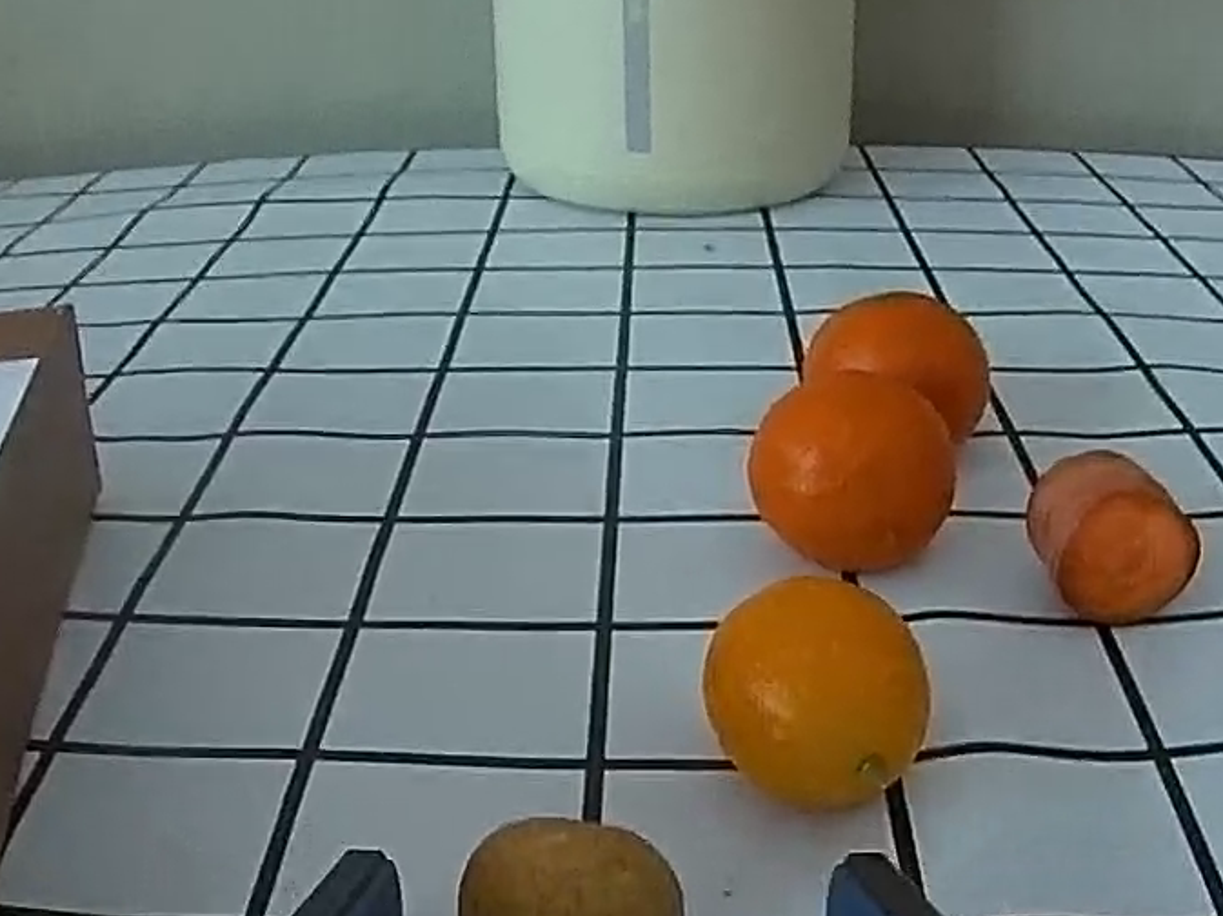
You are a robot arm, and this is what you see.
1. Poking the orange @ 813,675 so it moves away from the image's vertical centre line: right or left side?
left
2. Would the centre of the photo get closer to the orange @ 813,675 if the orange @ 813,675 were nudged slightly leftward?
yes
